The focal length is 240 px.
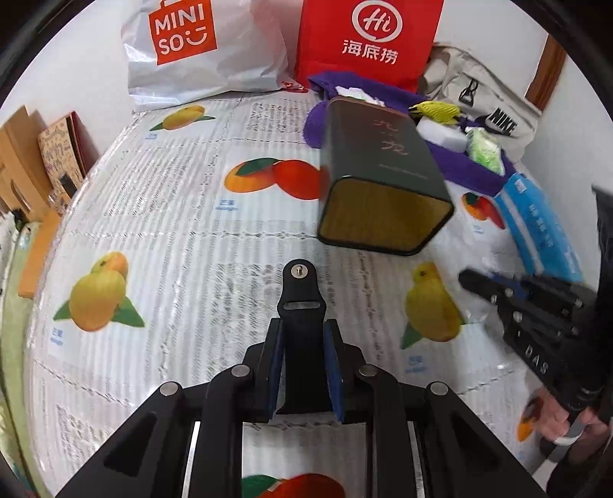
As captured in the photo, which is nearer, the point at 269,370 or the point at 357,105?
the point at 269,370

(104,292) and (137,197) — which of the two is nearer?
(104,292)

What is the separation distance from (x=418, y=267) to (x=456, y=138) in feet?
0.75

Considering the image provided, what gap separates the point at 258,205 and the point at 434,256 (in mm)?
146

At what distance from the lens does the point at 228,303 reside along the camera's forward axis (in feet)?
0.44

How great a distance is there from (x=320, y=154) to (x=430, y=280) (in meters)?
0.14

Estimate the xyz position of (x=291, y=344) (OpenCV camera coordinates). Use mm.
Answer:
(-6, 42, 121)

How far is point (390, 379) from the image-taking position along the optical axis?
71 mm

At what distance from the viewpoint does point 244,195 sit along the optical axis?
0.18 m

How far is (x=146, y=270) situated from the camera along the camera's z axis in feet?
0.45

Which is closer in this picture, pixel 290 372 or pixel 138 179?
pixel 290 372

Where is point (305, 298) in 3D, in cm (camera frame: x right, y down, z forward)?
(0.2, 1.9, 13.6)

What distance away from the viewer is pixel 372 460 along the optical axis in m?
0.04

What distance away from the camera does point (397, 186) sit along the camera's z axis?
0.11 metres

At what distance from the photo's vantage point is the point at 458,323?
0.14m

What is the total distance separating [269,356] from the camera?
87mm

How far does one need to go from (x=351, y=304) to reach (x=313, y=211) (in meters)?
0.08

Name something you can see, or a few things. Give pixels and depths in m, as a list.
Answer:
- black strap (301, 307): 0.133 m
- cloth (153, 230): 0.152 m
